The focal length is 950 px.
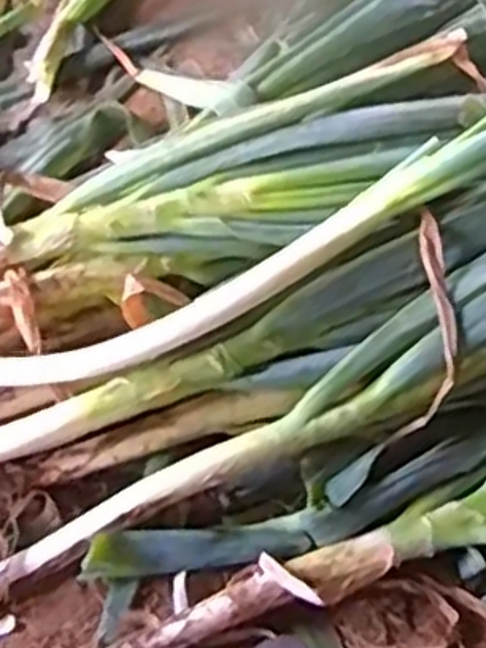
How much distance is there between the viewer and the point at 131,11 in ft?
4.011

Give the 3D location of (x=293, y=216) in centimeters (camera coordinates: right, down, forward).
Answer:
(4.6, -9.8, 87.7)

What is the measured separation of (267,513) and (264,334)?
17.2 centimetres

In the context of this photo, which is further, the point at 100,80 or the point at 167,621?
the point at 100,80

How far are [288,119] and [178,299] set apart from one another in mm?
202

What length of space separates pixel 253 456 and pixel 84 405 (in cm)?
15.6

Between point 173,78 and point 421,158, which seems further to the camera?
point 173,78

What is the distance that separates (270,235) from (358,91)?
0.171 metres

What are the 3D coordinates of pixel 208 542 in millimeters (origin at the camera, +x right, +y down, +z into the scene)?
(-31, 198, 855)

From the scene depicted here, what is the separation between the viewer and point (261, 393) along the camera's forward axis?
0.870 meters

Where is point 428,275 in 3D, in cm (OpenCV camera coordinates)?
(16.2, -4.2, 82.3)

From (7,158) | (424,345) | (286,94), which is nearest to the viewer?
(424,345)

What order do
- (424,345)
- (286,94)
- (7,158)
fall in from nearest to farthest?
1. (424,345)
2. (286,94)
3. (7,158)

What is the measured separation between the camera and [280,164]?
880 mm

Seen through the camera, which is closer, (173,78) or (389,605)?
(389,605)

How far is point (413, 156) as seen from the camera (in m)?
0.868

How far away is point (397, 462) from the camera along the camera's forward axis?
0.862 metres

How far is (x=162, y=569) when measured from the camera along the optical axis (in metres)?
0.851

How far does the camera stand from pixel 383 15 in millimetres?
941

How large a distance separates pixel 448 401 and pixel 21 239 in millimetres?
416

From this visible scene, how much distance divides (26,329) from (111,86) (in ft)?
1.339

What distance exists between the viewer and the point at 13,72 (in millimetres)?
1144

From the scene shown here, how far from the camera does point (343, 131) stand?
2.910ft
